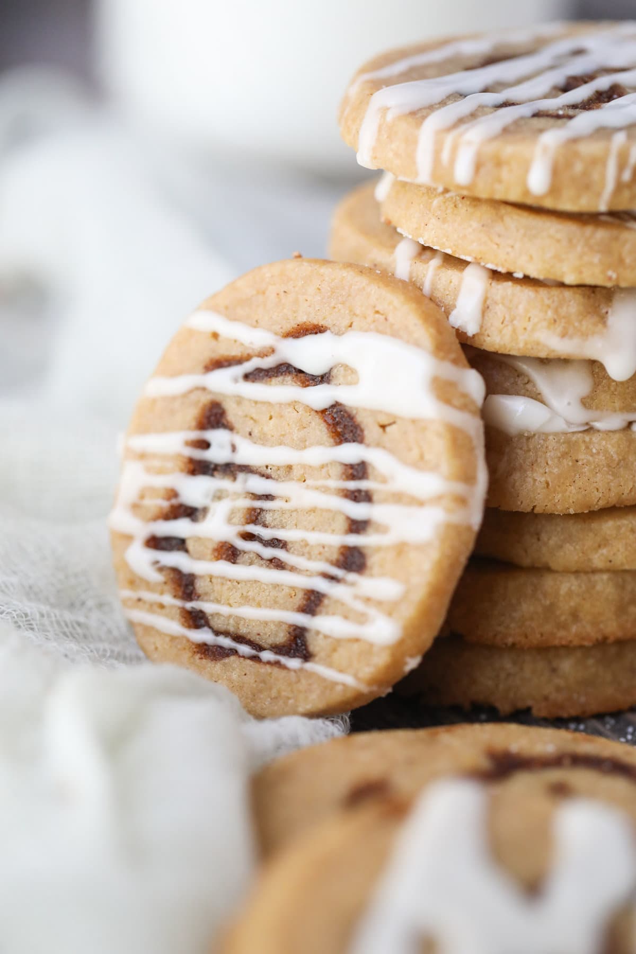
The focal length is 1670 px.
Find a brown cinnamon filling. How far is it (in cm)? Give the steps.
Position in the image: (256, 515)
Endpoints: (231, 655), (305, 324)
Apparent span = √((305 − 231)² + (655 − 324)²) = 339 px
Actual span ≈ 4.5 cm
Depth = focal length × actual span ÷ apparent span = 1670 × 4.5 ÷ 339 = 22.2 cm
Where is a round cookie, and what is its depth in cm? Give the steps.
Position in the image: (301, 488)
Endpoints: (248, 710), (351, 267)
Apparent span = √((351 − 248)² + (710 − 267)²) = 455 px
Actual span ≈ 6.0 cm
Depth = focal length × actual span ÷ apparent span = 1670 × 6.0 ÷ 455 = 22.0 cm
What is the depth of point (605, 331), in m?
0.209
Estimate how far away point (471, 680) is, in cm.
23.3
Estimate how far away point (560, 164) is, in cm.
19.9
